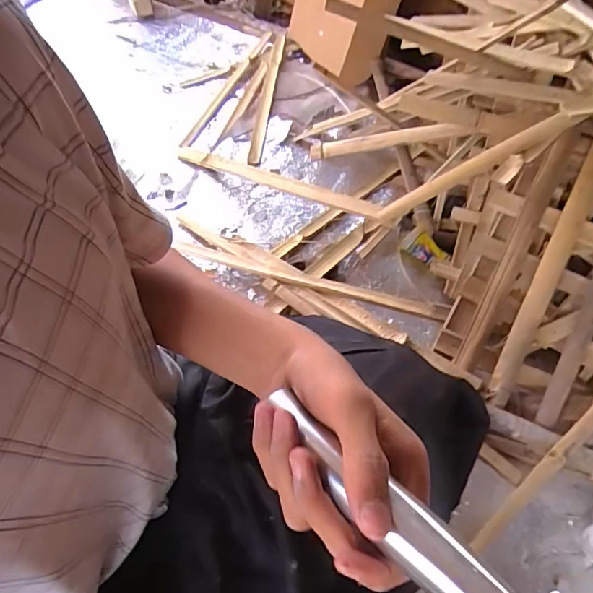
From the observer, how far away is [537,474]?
663mm

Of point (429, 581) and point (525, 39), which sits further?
point (525, 39)

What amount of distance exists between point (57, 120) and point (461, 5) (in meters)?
1.016

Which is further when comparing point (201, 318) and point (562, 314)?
point (562, 314)

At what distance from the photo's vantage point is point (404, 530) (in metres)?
0.218

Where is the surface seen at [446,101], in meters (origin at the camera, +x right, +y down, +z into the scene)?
(0.289, -0.374, 0.906)

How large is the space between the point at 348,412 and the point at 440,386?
0.342 meters

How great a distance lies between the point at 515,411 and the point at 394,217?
1.198ft

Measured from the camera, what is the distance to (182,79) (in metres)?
1.165

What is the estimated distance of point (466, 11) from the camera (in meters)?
0.977

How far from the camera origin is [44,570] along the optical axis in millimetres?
274

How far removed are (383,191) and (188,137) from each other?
0.454m

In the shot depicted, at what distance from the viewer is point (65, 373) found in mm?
237

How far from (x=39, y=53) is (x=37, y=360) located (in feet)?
0.448

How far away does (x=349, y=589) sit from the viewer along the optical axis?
1.834ft

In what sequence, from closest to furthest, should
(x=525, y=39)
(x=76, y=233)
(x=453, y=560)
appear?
(x=453, y=560)
(x=76, y=233)
(x=525, y=39)

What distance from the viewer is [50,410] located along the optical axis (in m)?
0.233

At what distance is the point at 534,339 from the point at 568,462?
18.8 cm

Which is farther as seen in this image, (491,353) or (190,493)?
(491,353)

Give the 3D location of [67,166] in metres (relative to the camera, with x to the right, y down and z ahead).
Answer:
(-0.109, -0.062, 0.227)

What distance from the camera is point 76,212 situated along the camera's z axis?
0.236 m

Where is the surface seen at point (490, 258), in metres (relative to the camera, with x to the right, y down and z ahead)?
(0.323, -0.062, 0.775)

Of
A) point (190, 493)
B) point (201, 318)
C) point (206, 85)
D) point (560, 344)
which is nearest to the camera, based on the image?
point (201, 318)
